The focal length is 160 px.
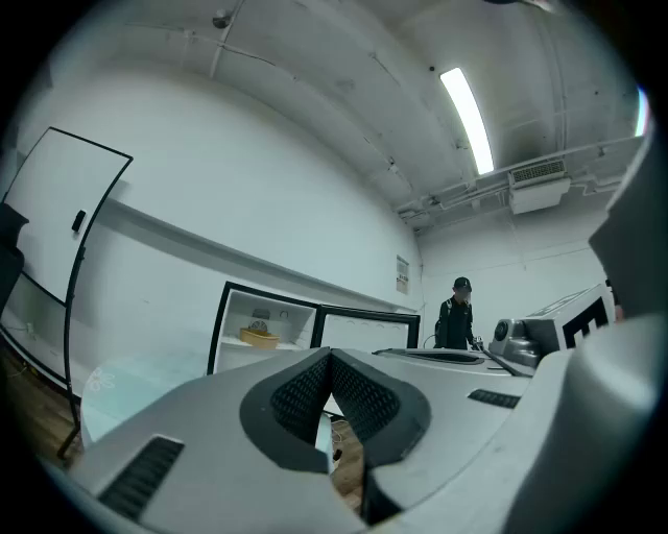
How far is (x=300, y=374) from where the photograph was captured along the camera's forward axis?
0.07 meters

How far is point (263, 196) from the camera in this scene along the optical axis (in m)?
1.11

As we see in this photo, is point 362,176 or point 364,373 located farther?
point 362,176

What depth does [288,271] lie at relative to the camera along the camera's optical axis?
49.22 inches

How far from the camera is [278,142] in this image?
125.6cm

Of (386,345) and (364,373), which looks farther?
(386,345)

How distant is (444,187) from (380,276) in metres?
1.80

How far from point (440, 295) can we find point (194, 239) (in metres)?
3.30

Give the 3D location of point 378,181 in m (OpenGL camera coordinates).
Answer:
(0.637, 1.244, -2.091)

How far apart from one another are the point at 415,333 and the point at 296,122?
2.28 metres

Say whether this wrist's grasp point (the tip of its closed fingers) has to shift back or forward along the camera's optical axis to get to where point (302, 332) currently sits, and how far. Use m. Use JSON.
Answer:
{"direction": "forward", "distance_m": 0.622}

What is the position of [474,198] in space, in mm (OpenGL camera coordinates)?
(2286, 1124, -1958)

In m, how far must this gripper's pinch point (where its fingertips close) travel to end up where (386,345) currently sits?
0.54

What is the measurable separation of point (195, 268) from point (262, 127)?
1.43 meters

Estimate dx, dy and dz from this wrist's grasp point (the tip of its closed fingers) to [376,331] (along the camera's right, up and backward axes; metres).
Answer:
(0.154, -0.197, -0.468)

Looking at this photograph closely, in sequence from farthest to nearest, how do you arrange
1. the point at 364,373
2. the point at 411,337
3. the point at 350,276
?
the point at 350,276 → the point at 411,337 → the point at 364,373

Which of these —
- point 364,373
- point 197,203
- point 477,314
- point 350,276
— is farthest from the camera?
point 477,314

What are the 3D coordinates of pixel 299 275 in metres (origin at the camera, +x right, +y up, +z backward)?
(-0.302, -0.074, -1.315)

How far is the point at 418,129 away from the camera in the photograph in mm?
1387

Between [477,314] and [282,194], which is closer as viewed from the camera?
[282,194]

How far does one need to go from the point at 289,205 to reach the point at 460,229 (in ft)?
9.68

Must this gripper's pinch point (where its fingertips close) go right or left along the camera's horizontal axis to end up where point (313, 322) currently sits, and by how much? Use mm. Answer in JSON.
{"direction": "left", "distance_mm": 103}

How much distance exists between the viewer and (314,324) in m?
0.67

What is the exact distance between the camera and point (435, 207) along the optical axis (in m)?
2.28

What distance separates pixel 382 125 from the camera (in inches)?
57.36

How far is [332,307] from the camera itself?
0.67 metres

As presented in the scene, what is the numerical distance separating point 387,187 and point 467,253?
179.5 cm
